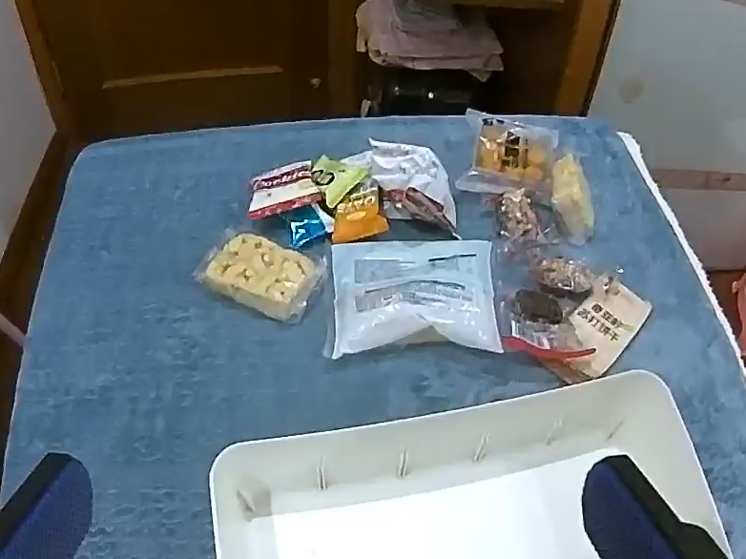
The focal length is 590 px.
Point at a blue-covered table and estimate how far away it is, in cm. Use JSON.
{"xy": [144, 392], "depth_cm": 46.0}
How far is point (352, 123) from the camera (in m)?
0.67
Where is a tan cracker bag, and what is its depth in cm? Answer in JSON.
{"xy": [611, 327], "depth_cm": 47.7}
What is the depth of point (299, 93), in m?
1.64
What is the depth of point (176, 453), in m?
0.43
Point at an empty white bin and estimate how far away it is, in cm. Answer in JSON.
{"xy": [239, 487], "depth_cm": 37.3}
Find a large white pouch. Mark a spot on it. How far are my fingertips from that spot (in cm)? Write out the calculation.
Where the fingertips would meet: pixel (328, 446), depth ≈ 13.1 cm
Large white pouch: pixel (416, 306), depth ≈ 46.2 cm
Forward = object depth - fingertip depth = 46.2 - 13.1 = 33.1 cm
Right of the fingertips ≈ 6.9 cm
Down from the fingertips ≈ -2.5 cm
Total distance = sqrt(forward^2 + right^2 + down^2) = sqrt(33.1^2 + 6.9^2 + (-2.5)^2) = 33.9 cm
